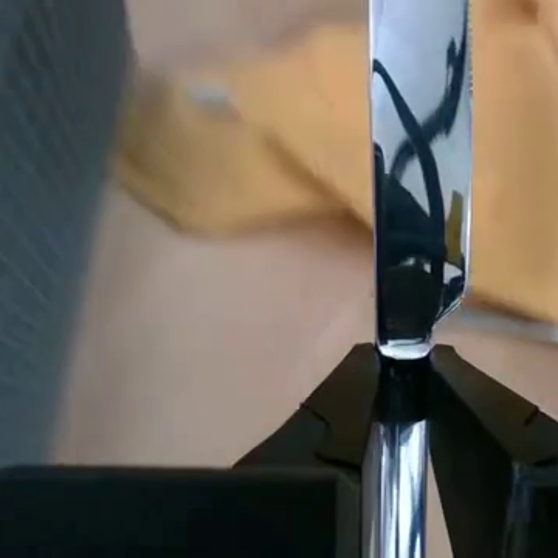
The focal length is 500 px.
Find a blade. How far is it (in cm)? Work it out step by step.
Location: (420, 36)
Opposite edges: (374, 179), (471, 179)
Size in pixels = 471 − 374 = 97 px
Physical size ≈ 1.8 cm
Depth = focal length × physical size / size in pixels = 500 × 1.8 / 97 = 9.3 cm
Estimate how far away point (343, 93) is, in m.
0.314
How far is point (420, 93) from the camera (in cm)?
9.0
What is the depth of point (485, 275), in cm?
28.2
